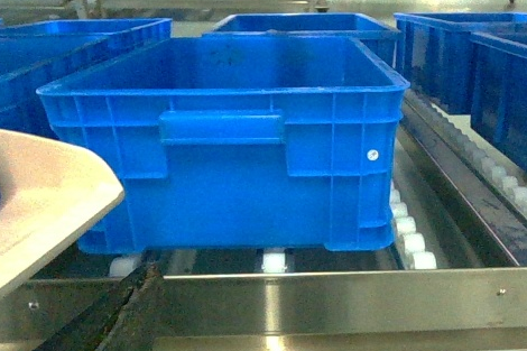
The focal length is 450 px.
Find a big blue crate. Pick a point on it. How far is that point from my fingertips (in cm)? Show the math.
Where the fingertips would meet: at (344, 279), depth ~ 10.1 cm
Big blue crate: at (237, 141), depth ~ 37.9 cm
Forward = object depth - fingertip depth = 37.9 - 10.1 = 27.8 cm
Right of the fingertips ~ -6.6 cm
Down from the fingertips ~ -5.3 cm
Distance = sqrt(forward**2 + right**2 + down**2) = sqrt(27.8**2 + (-6.6)**2 + (-5.3)**2) = 29.1 cm
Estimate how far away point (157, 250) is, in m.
0.454
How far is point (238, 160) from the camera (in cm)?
40.4
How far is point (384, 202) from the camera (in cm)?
42.9
